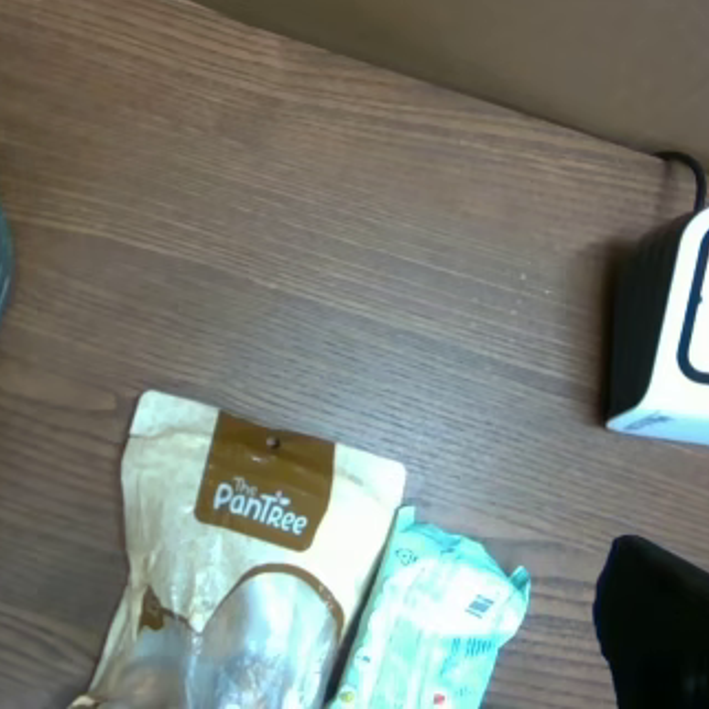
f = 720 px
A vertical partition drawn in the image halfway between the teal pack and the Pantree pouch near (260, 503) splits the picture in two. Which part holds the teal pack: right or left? right
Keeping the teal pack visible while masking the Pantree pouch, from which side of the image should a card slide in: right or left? left
